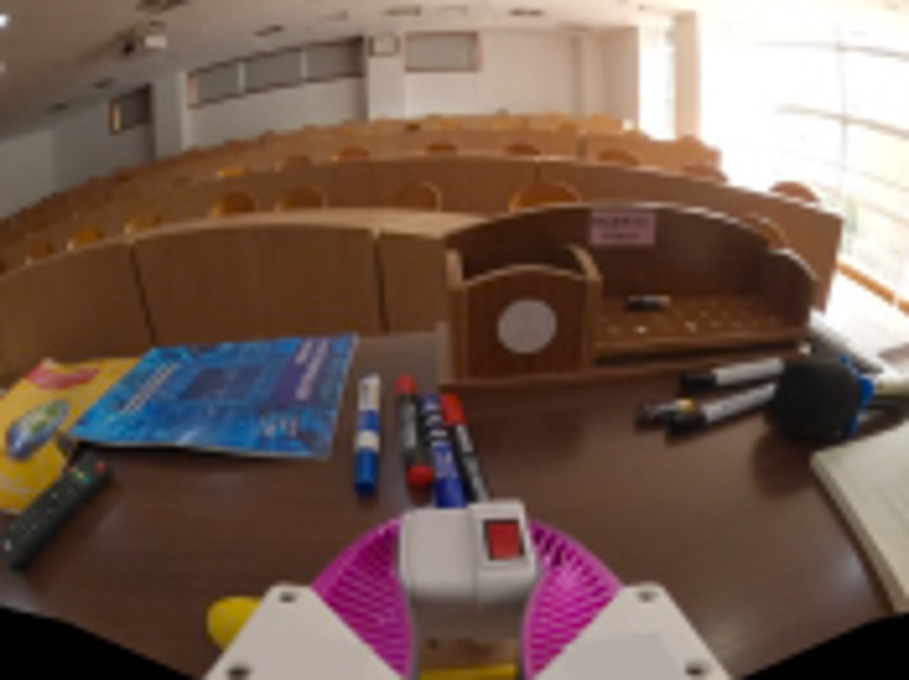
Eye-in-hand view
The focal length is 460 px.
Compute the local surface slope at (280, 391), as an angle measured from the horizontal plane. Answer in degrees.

Approximately 3°.

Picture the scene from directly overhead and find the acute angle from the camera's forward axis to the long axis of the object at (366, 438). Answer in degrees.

Approximately 7°.

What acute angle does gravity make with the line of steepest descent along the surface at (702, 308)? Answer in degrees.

Approximately 85°.

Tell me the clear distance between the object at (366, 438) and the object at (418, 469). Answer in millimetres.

Approximately 14 millimeters.

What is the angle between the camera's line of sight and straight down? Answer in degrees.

Approximately 63°.

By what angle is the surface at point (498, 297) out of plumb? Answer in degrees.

Approximately 5°.

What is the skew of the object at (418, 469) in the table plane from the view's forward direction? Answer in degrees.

Approximately 10°.

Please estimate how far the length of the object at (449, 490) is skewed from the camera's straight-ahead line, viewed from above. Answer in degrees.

Approximately 9°.

